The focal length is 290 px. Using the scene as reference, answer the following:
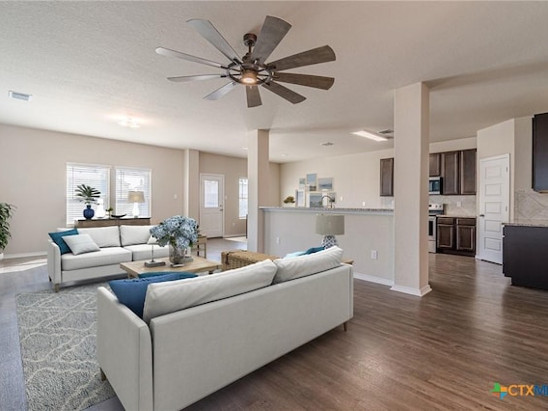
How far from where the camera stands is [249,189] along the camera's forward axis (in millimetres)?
6234

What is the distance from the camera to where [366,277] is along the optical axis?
4.57 metres

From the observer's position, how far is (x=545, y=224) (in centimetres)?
419

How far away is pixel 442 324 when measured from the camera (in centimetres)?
288

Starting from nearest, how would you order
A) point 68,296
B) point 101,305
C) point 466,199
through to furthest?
point 101,305
point 68,296
point 466,199

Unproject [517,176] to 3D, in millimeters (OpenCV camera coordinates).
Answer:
(4350, -526, 5263)

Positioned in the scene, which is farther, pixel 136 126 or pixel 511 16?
pixel 136 126

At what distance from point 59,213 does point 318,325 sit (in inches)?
257

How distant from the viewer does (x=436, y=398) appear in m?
1.80

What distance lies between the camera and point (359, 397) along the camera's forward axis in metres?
1.80

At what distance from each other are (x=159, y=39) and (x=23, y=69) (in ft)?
6.33

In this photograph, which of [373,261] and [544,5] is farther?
[373,261]

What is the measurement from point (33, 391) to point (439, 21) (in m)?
4.04

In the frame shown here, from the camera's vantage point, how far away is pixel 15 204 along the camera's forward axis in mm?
5720

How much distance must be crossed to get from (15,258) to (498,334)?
7917 mm

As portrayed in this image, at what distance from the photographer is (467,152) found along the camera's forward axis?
657 centimetres

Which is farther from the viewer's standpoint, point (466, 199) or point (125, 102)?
point (466, 199)

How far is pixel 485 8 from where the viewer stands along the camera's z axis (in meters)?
2.26

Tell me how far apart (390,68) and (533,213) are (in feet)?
13.2

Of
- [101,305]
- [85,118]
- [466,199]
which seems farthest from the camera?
[466,199]

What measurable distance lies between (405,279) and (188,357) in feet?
10.5

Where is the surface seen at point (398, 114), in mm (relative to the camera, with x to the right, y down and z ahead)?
(1678, -1229, 3910)

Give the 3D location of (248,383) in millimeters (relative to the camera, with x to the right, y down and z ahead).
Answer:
(-176, 1202, 1921)
